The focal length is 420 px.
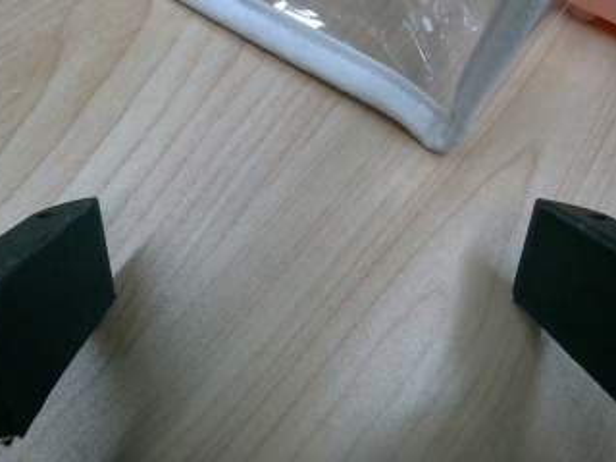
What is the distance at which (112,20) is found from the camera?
4.70 inches

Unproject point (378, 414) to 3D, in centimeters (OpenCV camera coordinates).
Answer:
(1.5, 3.8, 8.8)

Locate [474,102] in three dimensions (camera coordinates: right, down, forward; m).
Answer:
(0.039, -0.030, 0.099)

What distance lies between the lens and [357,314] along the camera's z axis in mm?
95

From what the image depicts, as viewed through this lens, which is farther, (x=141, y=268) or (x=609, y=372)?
(x=141, y=268)

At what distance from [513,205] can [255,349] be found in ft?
0.24

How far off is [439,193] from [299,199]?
3.6 centimetres

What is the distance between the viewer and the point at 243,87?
0.376 ft

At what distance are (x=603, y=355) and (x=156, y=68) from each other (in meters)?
0.12

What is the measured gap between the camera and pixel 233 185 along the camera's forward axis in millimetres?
104

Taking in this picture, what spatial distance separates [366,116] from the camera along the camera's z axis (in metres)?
0.11

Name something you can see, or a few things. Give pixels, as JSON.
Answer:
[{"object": "clear bag", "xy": [380, 58]}]

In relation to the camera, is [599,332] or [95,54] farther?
[95,54]

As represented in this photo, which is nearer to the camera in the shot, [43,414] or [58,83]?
[43,414]

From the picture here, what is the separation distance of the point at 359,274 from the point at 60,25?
4.39 inches

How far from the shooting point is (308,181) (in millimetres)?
106

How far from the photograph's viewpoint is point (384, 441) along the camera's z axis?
0.282 feet

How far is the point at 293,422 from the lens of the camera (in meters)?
0.09
